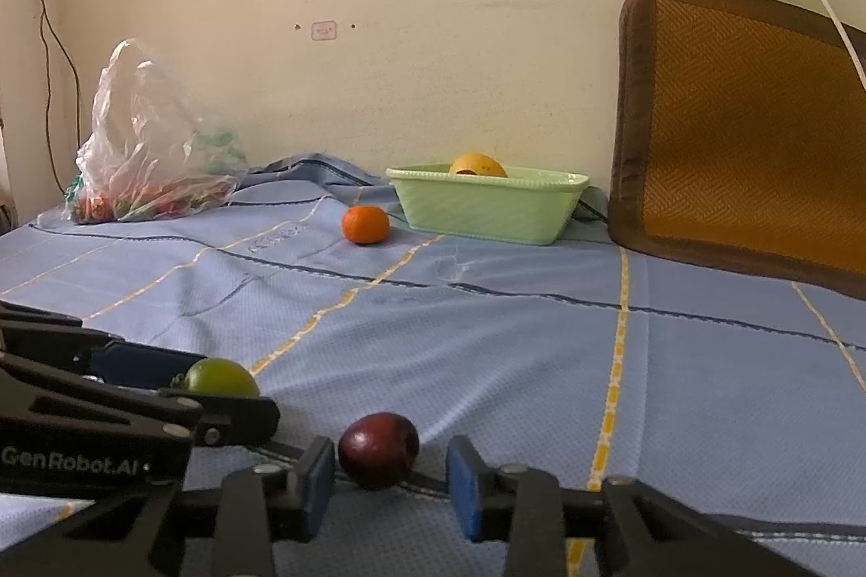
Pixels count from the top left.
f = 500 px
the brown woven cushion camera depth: 36.8 cm
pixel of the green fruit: (221, 379)
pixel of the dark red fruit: (378, 449)
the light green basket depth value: 37.9 cm
